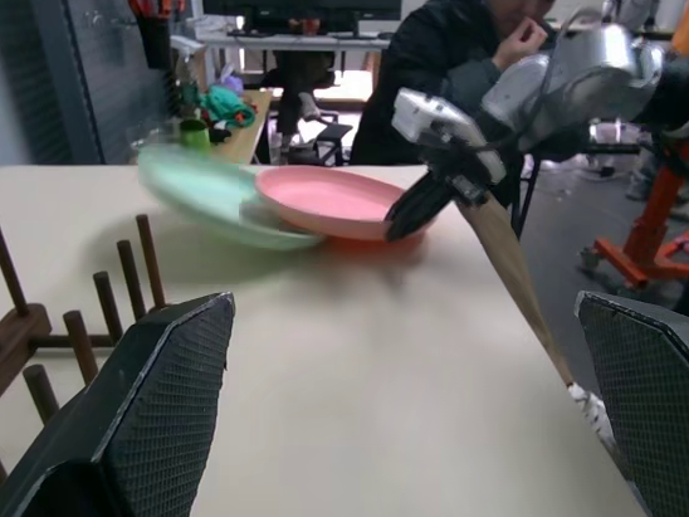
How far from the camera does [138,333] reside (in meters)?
0.077

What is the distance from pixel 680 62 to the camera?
0.375 metres

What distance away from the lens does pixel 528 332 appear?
37.4 cm

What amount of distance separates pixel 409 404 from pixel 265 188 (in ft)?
1.012

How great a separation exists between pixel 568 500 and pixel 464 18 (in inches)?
37.08

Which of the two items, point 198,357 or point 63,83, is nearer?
point 198,357

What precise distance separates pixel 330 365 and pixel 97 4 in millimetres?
983

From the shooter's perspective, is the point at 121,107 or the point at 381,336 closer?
the point at 381,336

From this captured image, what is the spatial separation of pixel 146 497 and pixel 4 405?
30.5 centimetres

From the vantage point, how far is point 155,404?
0.068m

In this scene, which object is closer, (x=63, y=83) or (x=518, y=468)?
(x=518, y=468)

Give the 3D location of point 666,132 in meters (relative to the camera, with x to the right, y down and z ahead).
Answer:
(0.266, -0.104, 0.398)

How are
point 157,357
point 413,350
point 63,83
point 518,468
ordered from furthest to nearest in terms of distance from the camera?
point 63,83
point 413,350
point 518,468
point 157,357

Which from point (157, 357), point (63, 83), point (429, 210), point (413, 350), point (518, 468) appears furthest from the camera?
point (63, 83)

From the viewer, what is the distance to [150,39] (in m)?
1.126

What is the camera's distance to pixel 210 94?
55.05 inches

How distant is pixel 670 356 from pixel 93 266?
0.464m

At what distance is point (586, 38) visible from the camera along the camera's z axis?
36.8 cm

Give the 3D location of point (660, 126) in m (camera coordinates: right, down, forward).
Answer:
(0.259, -0.108, 0.395)

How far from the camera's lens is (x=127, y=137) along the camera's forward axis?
1.192 m

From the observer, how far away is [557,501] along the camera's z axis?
9.72 inches

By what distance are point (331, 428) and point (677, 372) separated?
24.1cm

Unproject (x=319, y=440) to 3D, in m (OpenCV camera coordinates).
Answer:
(-0.014, 0.105, 0.282)
